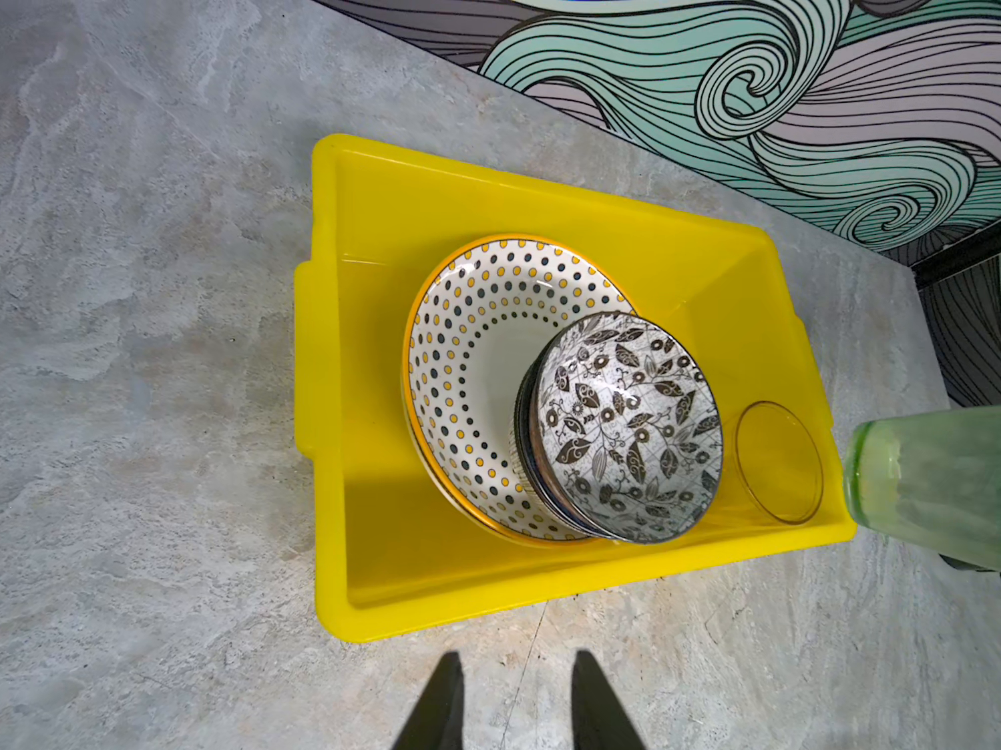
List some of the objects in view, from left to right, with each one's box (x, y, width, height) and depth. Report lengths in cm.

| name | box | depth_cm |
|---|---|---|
| yellow plastic bin | [294, 135, 561, 507] | 20.4 |
| white polka dot plate | [403, 236, 232, 306] | 32.1 |
| floral patterned bowl | [514, 312, 210, 232] | 28.7 |

